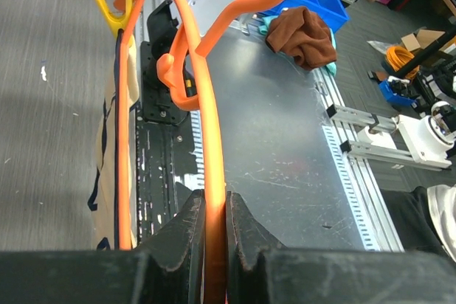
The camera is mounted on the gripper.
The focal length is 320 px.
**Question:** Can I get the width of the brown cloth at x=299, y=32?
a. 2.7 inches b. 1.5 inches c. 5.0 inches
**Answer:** c. 5.0 inches

